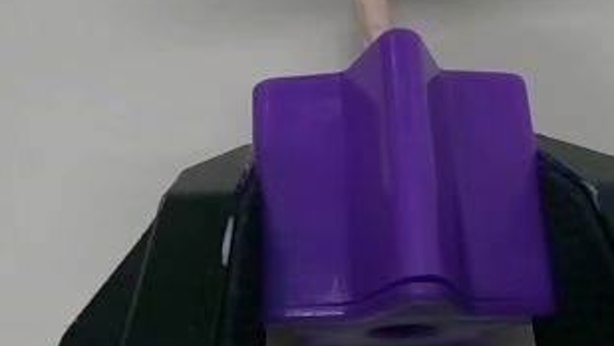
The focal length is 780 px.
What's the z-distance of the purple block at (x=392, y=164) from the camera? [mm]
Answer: 75 millimeters
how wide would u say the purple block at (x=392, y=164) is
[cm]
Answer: 2.9 centimeters
